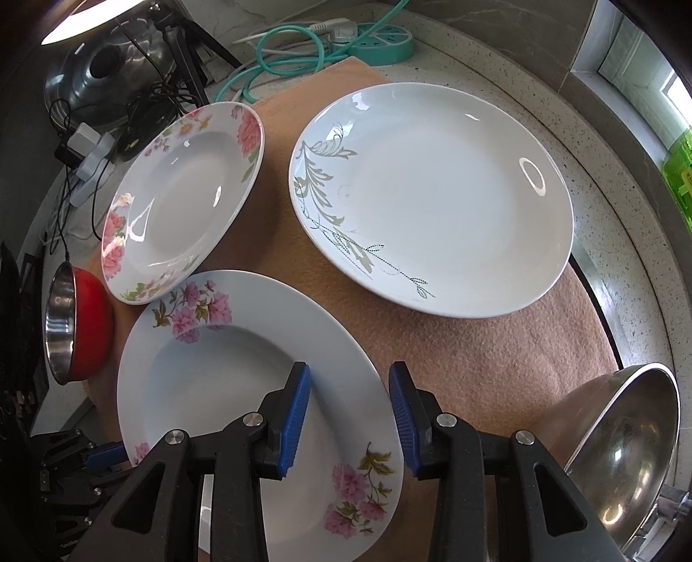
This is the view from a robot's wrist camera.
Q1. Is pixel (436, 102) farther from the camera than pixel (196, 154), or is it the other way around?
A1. pixel (196, 154)

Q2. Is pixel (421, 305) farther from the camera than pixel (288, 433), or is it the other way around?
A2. pixel (421, 305)

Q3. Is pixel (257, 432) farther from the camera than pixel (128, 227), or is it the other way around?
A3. pixel (128, 227)

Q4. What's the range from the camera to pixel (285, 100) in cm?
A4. 18.8 centimetres

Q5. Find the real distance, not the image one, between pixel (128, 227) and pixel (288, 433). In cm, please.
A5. 23.5 centimetres

